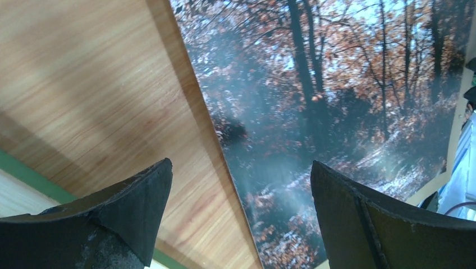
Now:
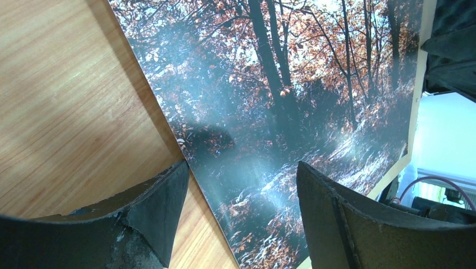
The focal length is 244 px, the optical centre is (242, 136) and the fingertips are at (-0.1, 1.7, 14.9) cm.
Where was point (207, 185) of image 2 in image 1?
[237, 175]
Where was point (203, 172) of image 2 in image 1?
[235, 162]
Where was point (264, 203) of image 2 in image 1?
[288, 200]
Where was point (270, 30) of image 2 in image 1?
[308, 40]
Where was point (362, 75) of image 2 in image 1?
[398, 86]
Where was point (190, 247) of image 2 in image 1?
[212, 226]
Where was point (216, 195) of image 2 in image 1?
[245, 185]
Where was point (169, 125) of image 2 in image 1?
[211, 118]
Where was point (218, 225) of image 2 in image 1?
[242, 211]
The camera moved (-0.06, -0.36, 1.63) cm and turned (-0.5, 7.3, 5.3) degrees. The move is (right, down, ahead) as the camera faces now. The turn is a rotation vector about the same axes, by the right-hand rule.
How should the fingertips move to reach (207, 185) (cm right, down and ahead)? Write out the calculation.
Same point in image 1: (237, 175)
Lens distortion: small
With the camera's turn undone = (237, 175) rotated by (0.5, -7.3, -5.3) degrees = (209, 175)
Shift in y = 175 - 185 = -10 px
Pixels from centre = 175 - 136 = 39 px
Depth = (focal length × move down - pixels from centre × move ahead) / shift = (244 × (-0.36) - 39 × 1.63) / (-10) = (-87.84 - 63.57) / (-10) = -151.41 / (-10) = 15.1 cm
Right of the camera = (x - centre x) × depth / focal length = (207 - 242) × 15.1 / 244 = -2.2 cm
Down from the camera = (y - centre y) × depth / focal length = (185 - 136) × 15.1 / 244 = 3.0 cm
Offset = (right, down, depth) - fingertips = (-2.2, 3.0, 15.1) - (-0.1, 1.7, 14.9) = (-2.1, 1.3, 0.2) cm
Would closing now pinch that exact spot? yes
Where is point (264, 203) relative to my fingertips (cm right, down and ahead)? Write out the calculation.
Same point in image 1: (288, 200)
Lens distortion: small
With the camera's turn undone = (288, 200) rotated by (0.5, -7.3, -5.3) degrees = (262, 194)
Shift in y = 194 - 203 = -9 px, too small to triangulate
Depth ≈ 20.1 cm
Right of the camera = (x - centre x) × depth / focal length = (264 - 242) × 20.1 / 244 = 1.8 cm
Down from the camera = (y - centre y) × depth / focal length = (203 - 136) × 20.1 / 244 = 5.5 cm
Offset = (right, down, depth) - fingertips = (1.8, 5.5, 20.1) - (-0.1, 1.7, 14.9) = (1.9, 3.8, 5.2) cm
Would closing now pinch that exact spot? no
